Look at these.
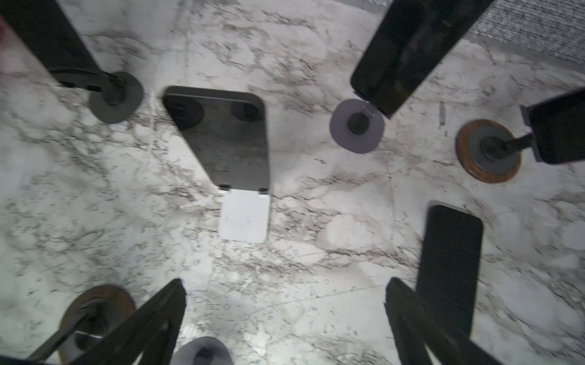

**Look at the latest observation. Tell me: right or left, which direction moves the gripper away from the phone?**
left

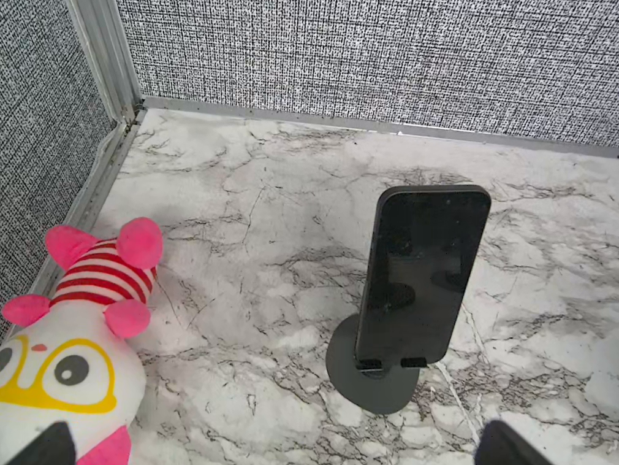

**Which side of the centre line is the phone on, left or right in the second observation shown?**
right

